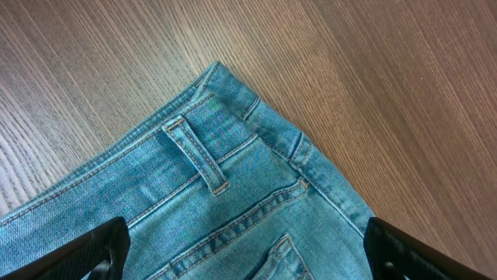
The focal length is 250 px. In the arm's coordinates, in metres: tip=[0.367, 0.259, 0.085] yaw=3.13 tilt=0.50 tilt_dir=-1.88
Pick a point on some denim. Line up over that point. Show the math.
Denim: at (241, 207)
Going straight down, the gripper lands at: (228, 189)
Error right in the image ≈ 0.010 m
Error up in the image ≈ -0.013 m
Image right, in the arm's axes = (cos(yaw), sin(yaw)) = (cos(3.13), sin(3.13)) = (-1.000, 0.012)
Image up, in the arm's axes = (-sin(yaw), cos(yaw)) = (-0.012, -1.000)
Move = error right × image right + error up × image up = 0.010 × (-1.000, 0.012) + (-0.013) × (-0.012, -1.000) = (-0.010, 0.013) m
New position = tip + move = (0.367, 0.259) + (-0.010, 0.013) = (0.357, 0.272) m
Length of the move = √((-0.010)² + 0.013²) = 0.016 m
Already lined up (within 0.02 m)? 0.016 < 0.02, so yes
